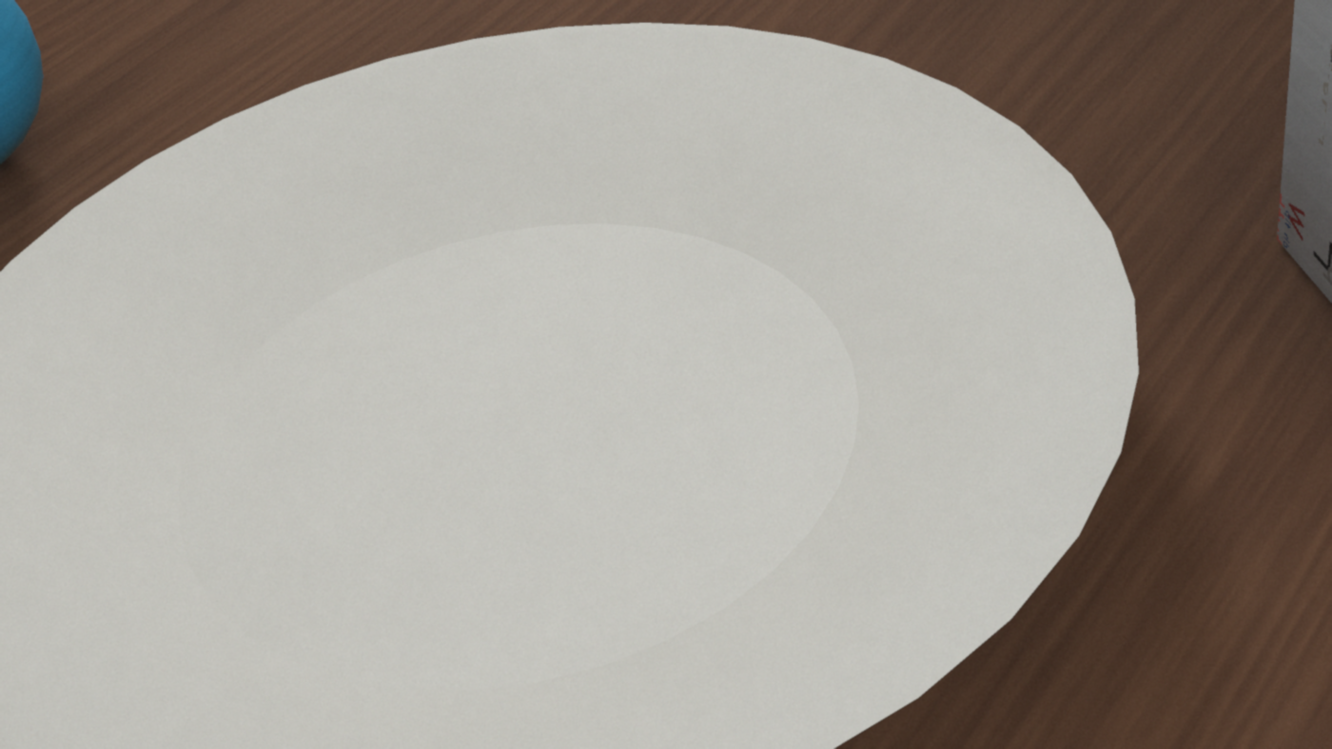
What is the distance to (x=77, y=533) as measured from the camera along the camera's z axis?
27.7 centimetres

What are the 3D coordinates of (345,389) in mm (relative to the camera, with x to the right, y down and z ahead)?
(-51, 2, 303)

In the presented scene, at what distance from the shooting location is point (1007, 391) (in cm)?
26.6

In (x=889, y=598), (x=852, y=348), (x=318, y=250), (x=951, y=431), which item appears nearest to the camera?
(x=889, y=598)

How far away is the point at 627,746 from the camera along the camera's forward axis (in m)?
0.227

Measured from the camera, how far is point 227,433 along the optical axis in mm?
299

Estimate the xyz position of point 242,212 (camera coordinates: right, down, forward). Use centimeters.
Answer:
(-7.3, -2.8, 33.0)

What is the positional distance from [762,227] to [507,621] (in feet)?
0.293

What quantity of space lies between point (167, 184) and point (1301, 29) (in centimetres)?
18.6

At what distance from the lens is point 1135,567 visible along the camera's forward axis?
0.841 feet

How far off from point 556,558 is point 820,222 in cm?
7.8

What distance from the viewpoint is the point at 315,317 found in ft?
1.047

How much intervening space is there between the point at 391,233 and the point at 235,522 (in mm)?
68

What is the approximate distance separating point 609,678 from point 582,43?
140 millimetres

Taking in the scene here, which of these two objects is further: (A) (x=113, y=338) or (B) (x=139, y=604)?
(A) (x=113, y=338)

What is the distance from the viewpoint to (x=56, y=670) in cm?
25.0

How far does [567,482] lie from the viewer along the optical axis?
0.279m

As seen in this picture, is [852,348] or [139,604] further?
[852,348]

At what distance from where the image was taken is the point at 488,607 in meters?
0.262

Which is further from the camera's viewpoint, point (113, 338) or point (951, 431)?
point (113, 338)

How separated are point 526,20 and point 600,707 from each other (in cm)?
19.4

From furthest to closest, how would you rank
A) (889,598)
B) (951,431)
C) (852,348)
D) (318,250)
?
(318,250) > (852,348) > (951,431) > (889,598)

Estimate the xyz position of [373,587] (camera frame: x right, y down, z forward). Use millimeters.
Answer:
(-41, 30, 268)
